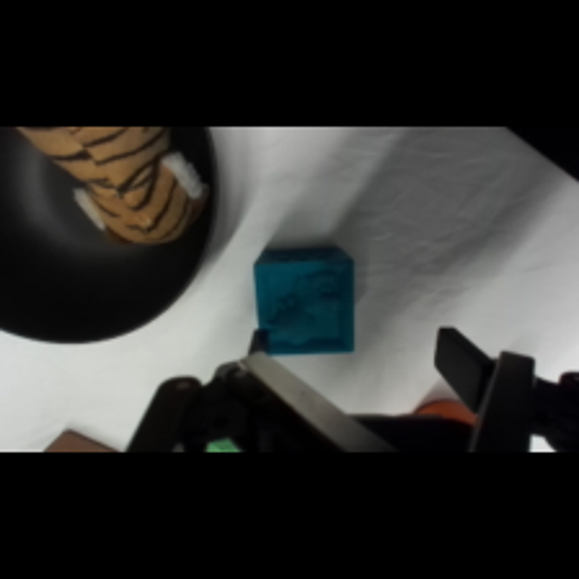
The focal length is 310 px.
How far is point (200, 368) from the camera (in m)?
0.244
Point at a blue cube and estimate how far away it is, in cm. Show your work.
Position in the image: (303, 295)
Opposite edges: (257, 302), (352, 302)
Span in the image = 352 - 257 = 95 px
Physical span ≈ 5.4 cm
Distance from the camera = focal length · physical span / span in the image = 310 · 5.4 / 95 = 17.6 cm
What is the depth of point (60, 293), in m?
0.200
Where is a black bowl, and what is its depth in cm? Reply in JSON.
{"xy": [60, 280], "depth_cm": 20.6}
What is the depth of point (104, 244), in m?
0.219
